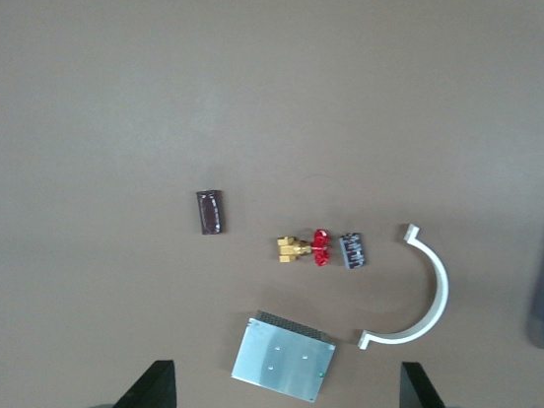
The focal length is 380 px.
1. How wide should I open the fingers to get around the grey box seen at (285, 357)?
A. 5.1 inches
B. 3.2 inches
A. 5.1 inches
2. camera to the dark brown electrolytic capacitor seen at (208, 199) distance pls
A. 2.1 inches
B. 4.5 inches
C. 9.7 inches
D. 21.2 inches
D. 21.2 inches
